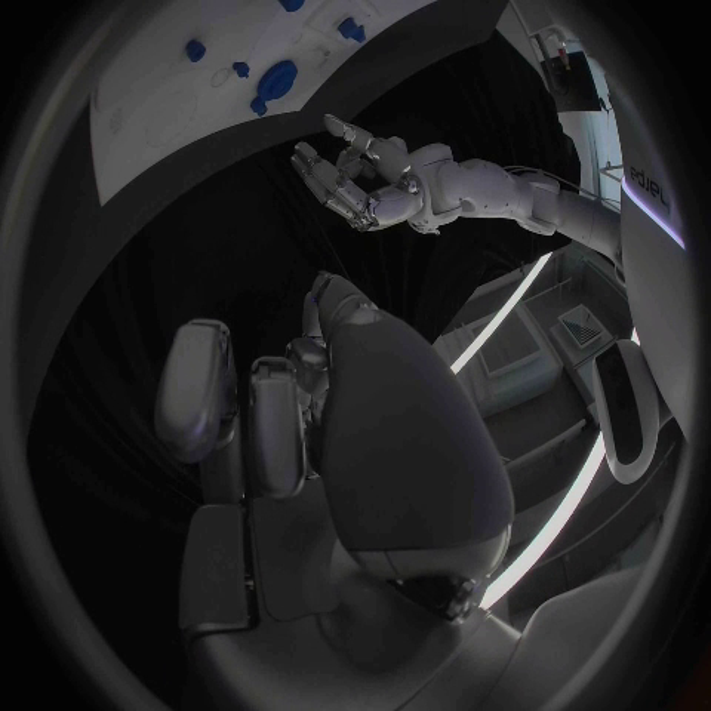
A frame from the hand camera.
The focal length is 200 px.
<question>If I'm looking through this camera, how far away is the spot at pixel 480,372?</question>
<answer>about 7.6 feet</answer>
